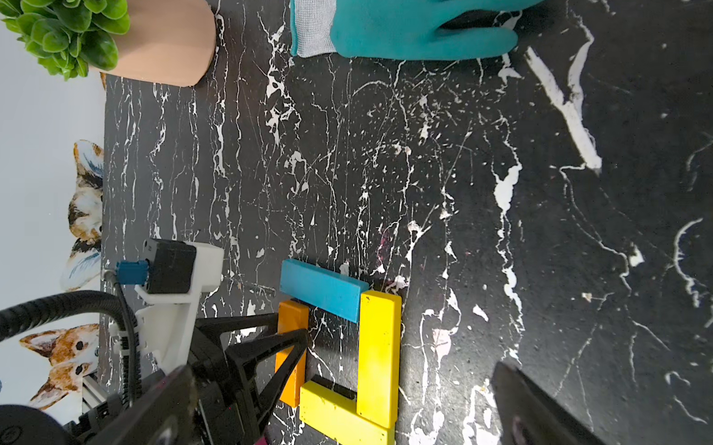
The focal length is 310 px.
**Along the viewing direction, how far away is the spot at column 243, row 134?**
0.352 m

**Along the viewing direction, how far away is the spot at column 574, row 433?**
0.070 m

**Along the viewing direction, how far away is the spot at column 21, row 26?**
0.238 m

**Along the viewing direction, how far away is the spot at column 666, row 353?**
0.166 m

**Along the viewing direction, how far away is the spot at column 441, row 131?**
0.225 m

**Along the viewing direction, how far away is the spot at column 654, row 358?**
0.168 m

